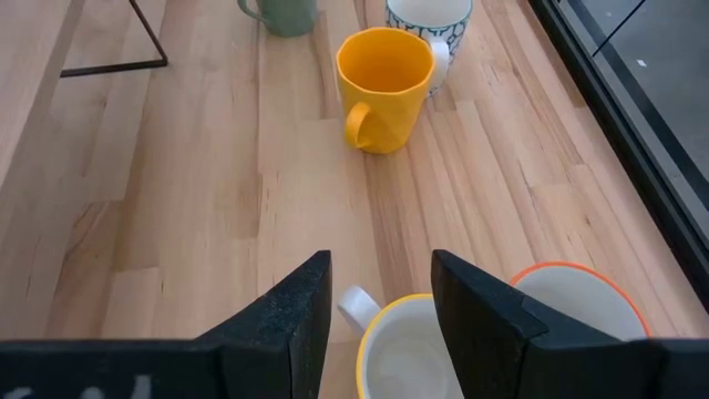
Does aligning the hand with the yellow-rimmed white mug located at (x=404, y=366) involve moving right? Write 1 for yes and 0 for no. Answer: 1
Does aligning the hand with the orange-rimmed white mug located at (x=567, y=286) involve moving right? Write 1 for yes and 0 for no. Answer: 1
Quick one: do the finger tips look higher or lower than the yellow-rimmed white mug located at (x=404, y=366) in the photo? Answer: Higher.
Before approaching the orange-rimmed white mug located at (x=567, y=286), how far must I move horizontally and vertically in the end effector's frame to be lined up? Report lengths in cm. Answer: Right: 12.5 centimeters / down: 7.5 centimeters.
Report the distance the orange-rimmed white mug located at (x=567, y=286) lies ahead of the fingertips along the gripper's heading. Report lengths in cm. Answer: 9.8 centimeters.
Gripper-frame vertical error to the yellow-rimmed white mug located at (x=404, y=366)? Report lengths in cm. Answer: Down: 15.7 centimeters.
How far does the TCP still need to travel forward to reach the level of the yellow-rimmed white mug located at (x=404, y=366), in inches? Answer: 4.5 inches.
